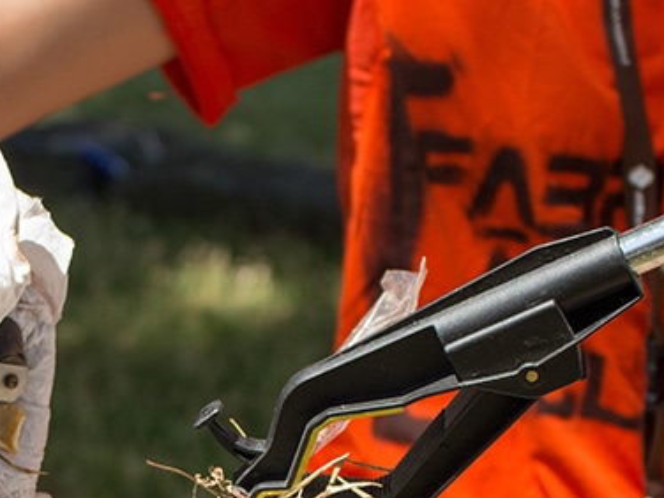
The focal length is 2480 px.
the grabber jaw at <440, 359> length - 15.5 cm
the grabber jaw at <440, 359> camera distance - 85.8 cm
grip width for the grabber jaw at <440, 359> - 5.3 cm
